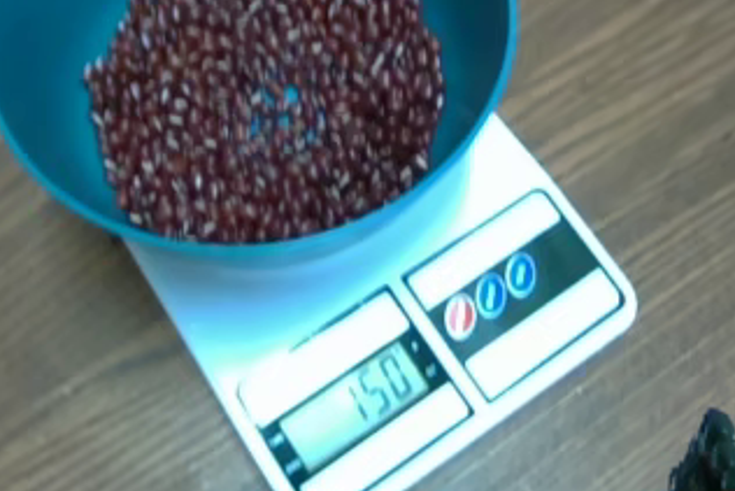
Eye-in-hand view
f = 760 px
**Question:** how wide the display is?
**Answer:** Roughly 2.2 cm.

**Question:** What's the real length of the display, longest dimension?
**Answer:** Roughly 5.2 cm.

